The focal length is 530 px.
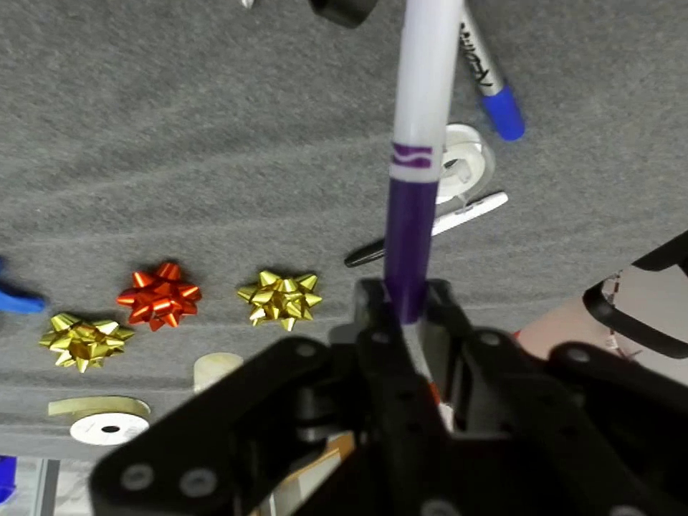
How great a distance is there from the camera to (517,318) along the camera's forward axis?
0.598m

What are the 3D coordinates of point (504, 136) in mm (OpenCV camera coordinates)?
(110, -84, 369)

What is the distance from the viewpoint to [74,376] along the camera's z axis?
0.514m

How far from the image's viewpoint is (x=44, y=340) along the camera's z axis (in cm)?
44.2

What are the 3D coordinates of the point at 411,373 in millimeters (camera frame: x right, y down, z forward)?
(13, 23, 106)

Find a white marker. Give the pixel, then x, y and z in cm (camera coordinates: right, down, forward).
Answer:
(426, 90), at (2.1, -4.2, 13.5)

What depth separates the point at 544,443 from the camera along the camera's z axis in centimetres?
8.7

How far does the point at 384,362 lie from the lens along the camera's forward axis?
0.384 feet

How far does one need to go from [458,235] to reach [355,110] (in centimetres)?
17.0

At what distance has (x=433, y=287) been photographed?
161mm

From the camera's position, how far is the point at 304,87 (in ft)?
1.052

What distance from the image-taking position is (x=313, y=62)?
309 millimetres

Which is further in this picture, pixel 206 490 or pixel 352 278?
pixel 352 278

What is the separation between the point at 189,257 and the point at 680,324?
121.7cm

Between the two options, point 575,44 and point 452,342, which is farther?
point 575,44

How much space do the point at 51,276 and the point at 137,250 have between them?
2.87 inches

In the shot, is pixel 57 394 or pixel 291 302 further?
pixel 57 394

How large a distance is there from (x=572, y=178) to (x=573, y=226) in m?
0.065
